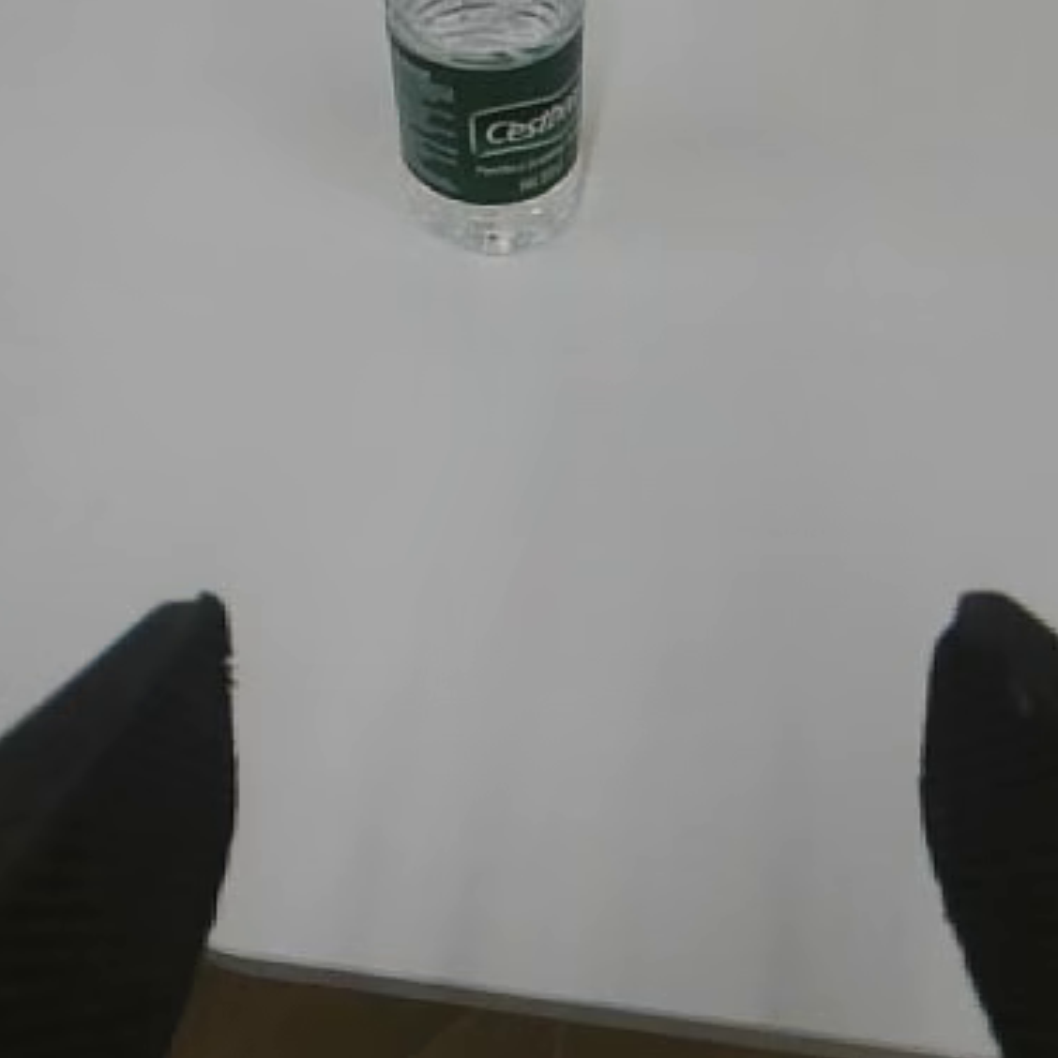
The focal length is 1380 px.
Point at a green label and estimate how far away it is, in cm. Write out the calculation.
Position in the image: (485, 133)
Edge pixels: (401, 120), (579, 117)
Apparent size = √((579 − 401)² + (120 − 117)²) = 178 px
Physical size ≈ 5.4 cm
Depth = focal length × physical size ÷ apparent size = 1380 × 5.4 ÷ 178 = 41.9 cm
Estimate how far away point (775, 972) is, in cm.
31.6
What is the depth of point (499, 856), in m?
0.331
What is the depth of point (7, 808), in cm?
8.2
